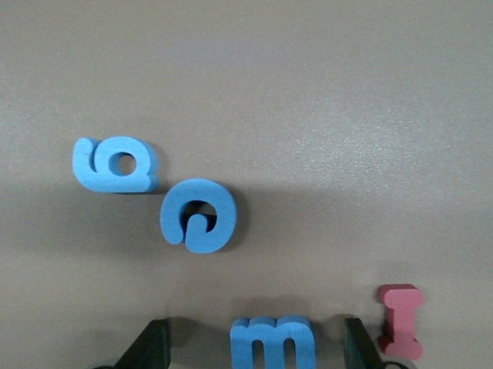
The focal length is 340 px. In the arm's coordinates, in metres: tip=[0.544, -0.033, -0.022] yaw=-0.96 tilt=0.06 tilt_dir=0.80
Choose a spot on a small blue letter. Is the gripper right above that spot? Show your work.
Small blue letter: at (97, 157)
Going straight down, the gripper lands at: (256, 327)
Offset right in the picture ≈ -0.063 m
Offset up in the picture ≈ 0.082 m
Picture right, in the arm's axes = (cos(yaw), sin(yaw)) = (cos(-0.96), sin(-0.96)) = (0.574, -0.819)
Picture up, in the arm's axes = (-sin(yaw), cos(yaw)) = (0.819, 0.574)
Move = offset right × picture right + offset up × picture up = -0.063 × (0.574, -0.819) + 0.082 × (0.819, 0.574) = (0.031, 0.099) m
Target = tip + move = (0.544, -0.033) + (0.031, 0.099) = (0.575, 0.066) m
Distance to move = √(0.031² + 0.099²) = 0.104 m
Lined up (within 0.02 m)? 0.104 ≥ 0.02, so no
